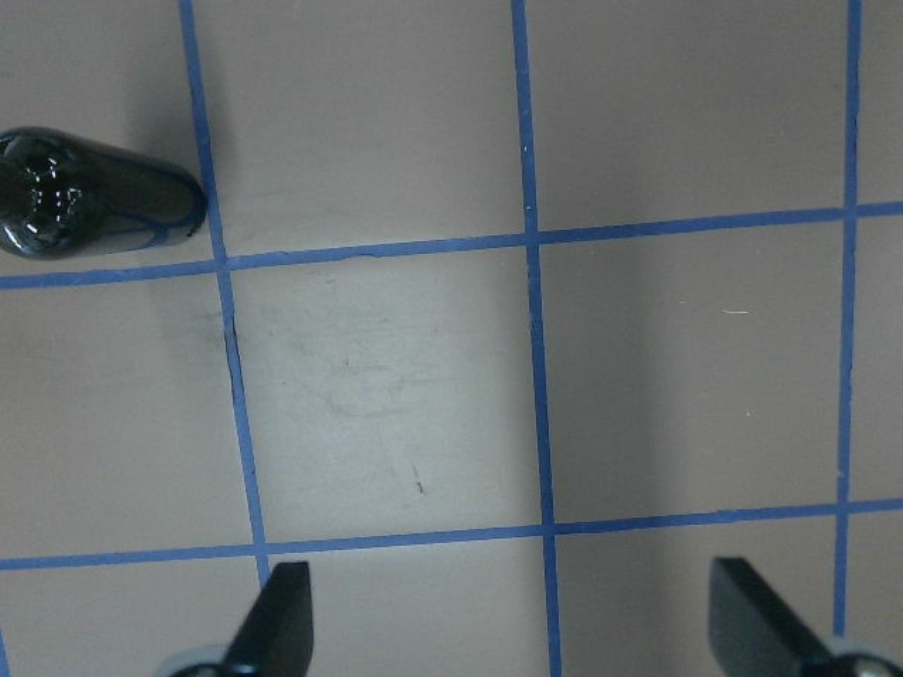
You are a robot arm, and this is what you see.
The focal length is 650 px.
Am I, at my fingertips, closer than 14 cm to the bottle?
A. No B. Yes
A

